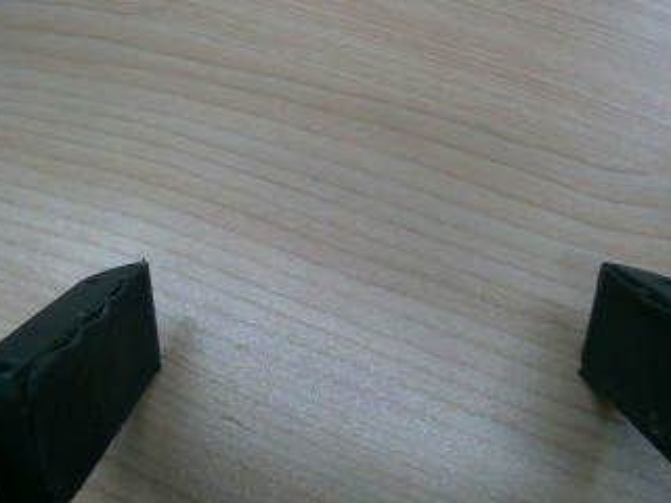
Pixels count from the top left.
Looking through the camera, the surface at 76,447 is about 0.062 m away.
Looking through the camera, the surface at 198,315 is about 0.104 m away.
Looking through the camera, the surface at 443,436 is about 0.093 m away.
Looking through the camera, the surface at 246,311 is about 0.104 m away.
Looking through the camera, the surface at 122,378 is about 0.073 m away.
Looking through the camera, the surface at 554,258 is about 0.110 m away.
